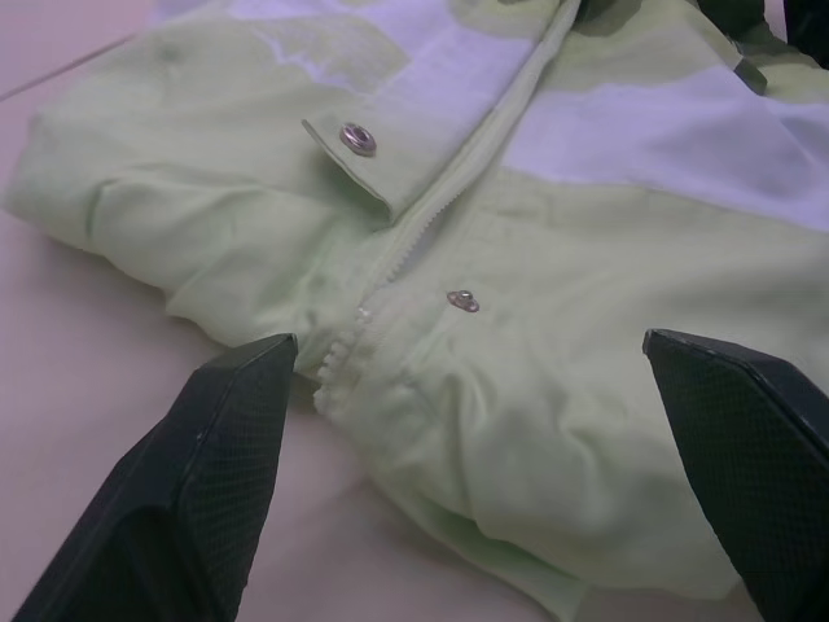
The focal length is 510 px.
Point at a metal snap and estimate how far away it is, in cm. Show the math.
Pixel: (358, 138)
Edges: (342, 126), (374, 154)
Size in pixels = sqrt((374 - 342)**2 + (154 - 126)**2) = 43 px
Physical size ~ 1.4 cm
Depth = focal length * physical size / size in pixels = 510 * 1.4 / 43 = 16.6 cm
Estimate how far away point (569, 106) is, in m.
0.207
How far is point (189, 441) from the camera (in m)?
0.063
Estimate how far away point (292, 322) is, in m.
0.135
